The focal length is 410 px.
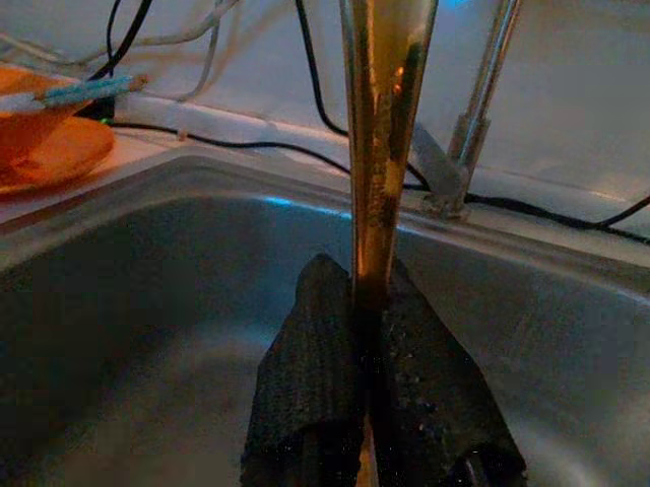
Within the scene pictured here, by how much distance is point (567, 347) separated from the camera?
308 mm

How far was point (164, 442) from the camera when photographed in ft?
1.06

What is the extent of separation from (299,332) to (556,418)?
1.131 ft

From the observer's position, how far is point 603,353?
0.968 ft

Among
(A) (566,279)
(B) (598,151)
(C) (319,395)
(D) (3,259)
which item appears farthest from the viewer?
(B) (598,151)

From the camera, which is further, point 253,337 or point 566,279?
point 253,337

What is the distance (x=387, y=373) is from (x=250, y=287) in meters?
0.31

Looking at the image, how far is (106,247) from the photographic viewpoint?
0.29 m

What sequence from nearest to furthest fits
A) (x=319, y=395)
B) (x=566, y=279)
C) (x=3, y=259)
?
(x=319, y=395) < (x=3, y=259) < (x=566, y=279)

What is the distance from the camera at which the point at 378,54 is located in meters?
0.06

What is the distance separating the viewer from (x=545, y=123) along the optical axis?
35.0cm

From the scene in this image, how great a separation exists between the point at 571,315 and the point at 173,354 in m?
0.33

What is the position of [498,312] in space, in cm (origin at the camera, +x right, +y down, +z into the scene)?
(13.6, 5.9, 32.0)

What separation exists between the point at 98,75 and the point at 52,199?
17.8 centimetres

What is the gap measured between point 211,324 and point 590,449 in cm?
32.3

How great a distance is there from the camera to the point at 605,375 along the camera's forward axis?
296 millimetres

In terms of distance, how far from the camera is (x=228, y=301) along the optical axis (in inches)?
14.36

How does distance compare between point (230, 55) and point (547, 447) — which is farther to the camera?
point (230, 55)

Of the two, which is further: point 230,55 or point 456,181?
point 230,55

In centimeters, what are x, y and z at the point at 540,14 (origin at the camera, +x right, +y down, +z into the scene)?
(16.8, -17.4, 31.6)

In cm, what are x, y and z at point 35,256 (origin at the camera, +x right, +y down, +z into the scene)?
(-17.2, 1.1, 24.1)

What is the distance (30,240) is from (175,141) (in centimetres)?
22.1

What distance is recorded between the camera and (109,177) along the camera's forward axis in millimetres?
342
